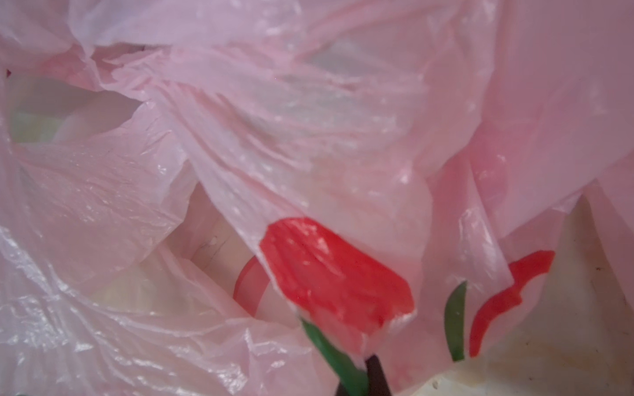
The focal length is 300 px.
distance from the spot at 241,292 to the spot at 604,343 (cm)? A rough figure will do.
18 centimeters
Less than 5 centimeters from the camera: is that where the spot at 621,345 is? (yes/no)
No
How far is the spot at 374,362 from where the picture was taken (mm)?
86 millimeters
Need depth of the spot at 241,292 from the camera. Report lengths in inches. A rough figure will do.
7 inches
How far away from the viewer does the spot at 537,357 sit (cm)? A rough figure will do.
13 centimeters
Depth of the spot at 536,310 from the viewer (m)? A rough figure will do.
0.14 meters
